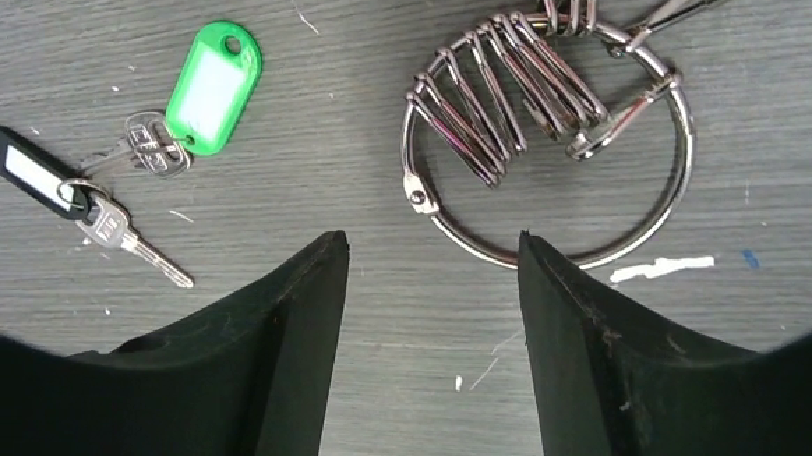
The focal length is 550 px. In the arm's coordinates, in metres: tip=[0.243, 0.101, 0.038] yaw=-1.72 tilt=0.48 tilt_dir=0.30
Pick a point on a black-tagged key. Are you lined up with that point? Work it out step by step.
Black-tagged key: pixel (35, 173)
Where the gripper would land: (453, 196)
Gap right in the image ≈ -0.161 m
Gap up in the image ≈ -0.005 m, after correcting for the viewing angle (in raw pixels, the point is above the landing spot)
Image right, in the arm's axes = (cos(yaw), sin(yaw)) = (cos(-1.72), sin(-1.72)) = (-0.149, -0.989)
Image up, in the arm's axes = (-sin(yaw), cos(yaw)) = (0.989, -0.149)
Move = gap right × image right + gap up × image up = -0.161 × (-0.149, -0.989) + (-0.005) × (0.989, -0.149) = (0.019, 0.160) m
Goal = tip + move = (0.243, 0.101) + (0.019, 0.160) = (0.262, 0.261) m
Length of the move = √(0.019² + 0.160²) = 0.161 m
Lined up (within 0.02 m)? 0.161 ≥ 0.02, so no
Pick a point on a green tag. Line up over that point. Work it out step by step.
Green tag: pixel (221, 69)
Where the gripper would land: (453, 196)
Gap right in the image ≈ -0.073 m
Gap up in the image ≈ 0.039 m
Image right, in the arm's axes = (cos(yaw), sin(yaw)) = (cos(-1.72), sin(-1.72)) = (-0.149, -0.989)
Image up, in the arm's axes = (-sin(yaw), cos(yaw)) = (0.989, -0.149)
Move = gap right × image right + gap up × image up = -0.073 × (-0.149, -0.989) + 0.039 × (0.989, -0.149) = (0.049, 0.066) m
Goal = tip + move = (0.243, 0.101) + (0.049, 0.066) = (0.292, 0.167) m
Length of the move = √(0.049² + 0.066²) = 0.082 m
Lined up already (within 0.02 m)? 0.082 ≥ 0.02, so no
